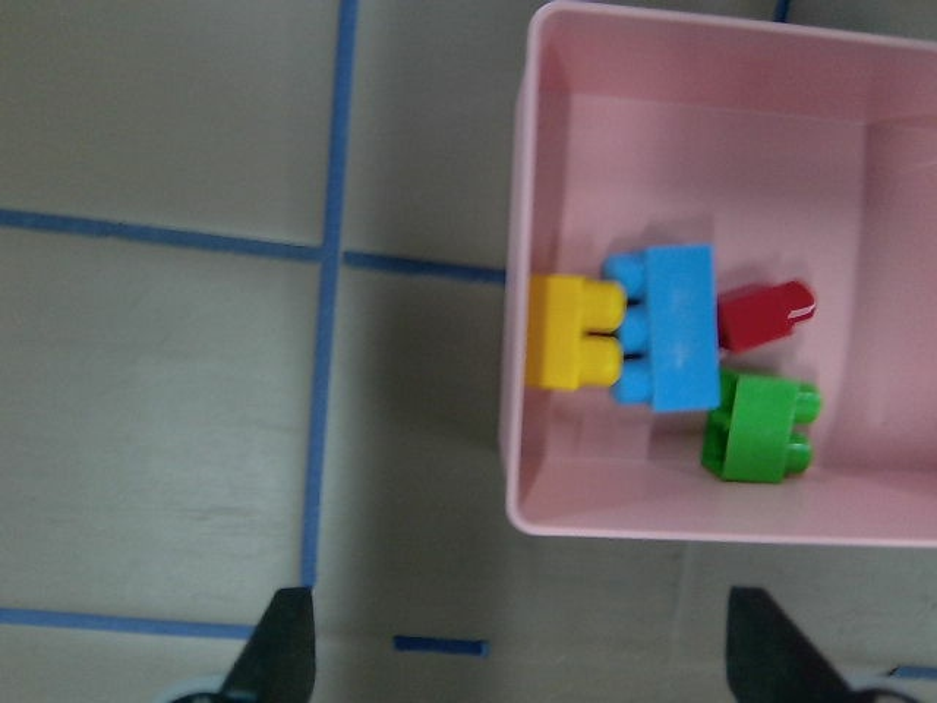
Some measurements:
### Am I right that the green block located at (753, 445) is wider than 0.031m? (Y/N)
Y.

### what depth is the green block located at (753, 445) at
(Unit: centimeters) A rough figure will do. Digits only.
40

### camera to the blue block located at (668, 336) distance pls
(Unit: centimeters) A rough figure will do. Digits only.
39

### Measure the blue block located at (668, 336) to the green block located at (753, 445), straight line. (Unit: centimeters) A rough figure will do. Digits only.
8

